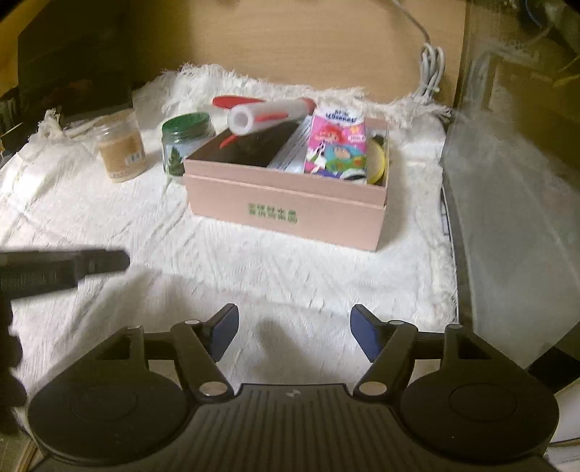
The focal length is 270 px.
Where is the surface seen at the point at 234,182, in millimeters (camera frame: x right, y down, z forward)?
(-54, -53, 227)

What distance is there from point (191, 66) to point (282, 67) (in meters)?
0.188

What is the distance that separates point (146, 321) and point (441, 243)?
11.21 inches

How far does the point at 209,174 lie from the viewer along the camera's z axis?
22.9cm

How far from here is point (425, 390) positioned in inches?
2.01

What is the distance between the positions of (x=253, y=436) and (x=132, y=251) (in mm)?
257

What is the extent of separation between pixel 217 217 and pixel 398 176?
0.791 feet

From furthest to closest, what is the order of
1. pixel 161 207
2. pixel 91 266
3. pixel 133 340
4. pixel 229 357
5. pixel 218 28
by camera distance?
pixel 218 28
pixel 161 207
pixel 229 357
pixel 91 266
pixel 133 340

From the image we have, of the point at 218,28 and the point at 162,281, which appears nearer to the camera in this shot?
the point at 162,281

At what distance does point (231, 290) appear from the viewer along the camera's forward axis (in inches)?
8.43

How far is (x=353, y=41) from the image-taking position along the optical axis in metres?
0.337

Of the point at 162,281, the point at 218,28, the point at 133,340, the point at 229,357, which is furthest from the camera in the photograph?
the point at 218,28

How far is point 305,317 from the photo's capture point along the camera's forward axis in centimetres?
19.7

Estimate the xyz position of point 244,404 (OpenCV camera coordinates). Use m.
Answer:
(-0.011, 0.035, 0.050)

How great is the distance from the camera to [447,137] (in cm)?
33.7

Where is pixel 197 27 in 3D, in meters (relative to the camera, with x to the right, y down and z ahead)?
(-0.195, -0.423, 0.377)

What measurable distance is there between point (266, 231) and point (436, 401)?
0.757 ft

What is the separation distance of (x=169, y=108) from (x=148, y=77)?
0.521ft

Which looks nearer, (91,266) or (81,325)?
(91,266)

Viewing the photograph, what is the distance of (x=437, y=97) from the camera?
0.330 metres

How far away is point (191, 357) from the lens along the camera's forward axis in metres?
0.068

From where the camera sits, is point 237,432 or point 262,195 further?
point 262,195

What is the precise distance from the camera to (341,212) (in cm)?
22.1
